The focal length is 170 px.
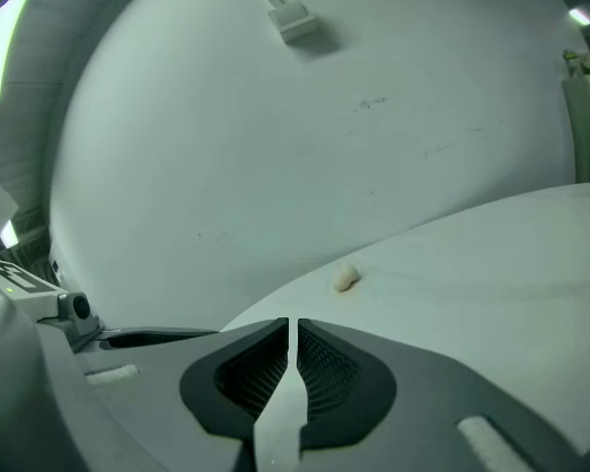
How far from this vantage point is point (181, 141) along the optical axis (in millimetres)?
401

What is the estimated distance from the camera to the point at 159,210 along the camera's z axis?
502 millimetres

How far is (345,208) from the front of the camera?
0.40 metres

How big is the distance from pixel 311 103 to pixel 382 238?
0.36m

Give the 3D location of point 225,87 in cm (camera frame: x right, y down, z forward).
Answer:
(-17.5, -37.1, 33.1)

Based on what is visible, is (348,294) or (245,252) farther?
(245,252)

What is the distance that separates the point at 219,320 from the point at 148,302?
514 mm

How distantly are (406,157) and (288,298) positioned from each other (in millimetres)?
425

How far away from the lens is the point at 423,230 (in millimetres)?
348

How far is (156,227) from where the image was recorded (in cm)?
53.4

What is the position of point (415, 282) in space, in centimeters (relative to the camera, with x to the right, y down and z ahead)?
(20.0, 7.7, 24.2)

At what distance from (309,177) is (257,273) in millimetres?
320

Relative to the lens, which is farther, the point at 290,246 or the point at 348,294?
the point at 290,246

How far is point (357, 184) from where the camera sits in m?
0.37

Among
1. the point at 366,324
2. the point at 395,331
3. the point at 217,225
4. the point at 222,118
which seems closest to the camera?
the point at 395,331

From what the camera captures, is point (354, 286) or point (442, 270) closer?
point (442, 270)

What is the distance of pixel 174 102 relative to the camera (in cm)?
35.7

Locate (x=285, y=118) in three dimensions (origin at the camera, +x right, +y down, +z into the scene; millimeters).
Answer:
(-21, -268, 344)

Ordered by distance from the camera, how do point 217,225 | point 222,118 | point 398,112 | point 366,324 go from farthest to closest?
point 217,225 > point 222,118 > point 398,112 > point 366,324

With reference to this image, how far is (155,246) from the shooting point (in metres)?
0.57

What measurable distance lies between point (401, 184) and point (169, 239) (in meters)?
0.74

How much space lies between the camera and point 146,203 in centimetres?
50.4

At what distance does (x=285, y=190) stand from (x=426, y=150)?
13.76 inches
